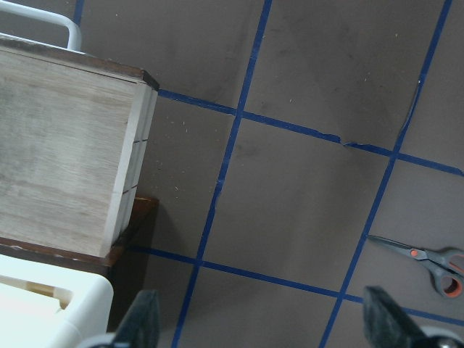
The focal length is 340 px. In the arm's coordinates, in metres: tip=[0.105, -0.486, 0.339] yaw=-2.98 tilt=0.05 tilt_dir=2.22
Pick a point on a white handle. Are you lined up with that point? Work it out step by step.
White handle: pixel (61, 22)
Spot straight below the gripper: (237, 179)
Offset right in the image ≈ -0.166 m
Offset up in the image ≈ 0.180 m
Image right, in the arm's axes = (cos(yaw), sin(yaw)) = (cos(-2.98), sin(-2.98)) = (-0.987, -0.161)
Image up, in the arm's axes = (-sin(yaw), cos(yaw)) = (0.161, -0.987)
Move = offset right · image right + offset up · image up = -0.166 · (-0.987, -0.161) + 0.180 · (0.161, -0.987) = (0.193, -0.151) m
New position = tip + move = (0.105, -0.486) + (0.193, -0.151) = (0.298, -0.637) m
Length of the move = √(0.193² + (-0.151)²) = 0.245 m
Lined up (within 0.02 m)? 0.245 ≥ 0.02, so no
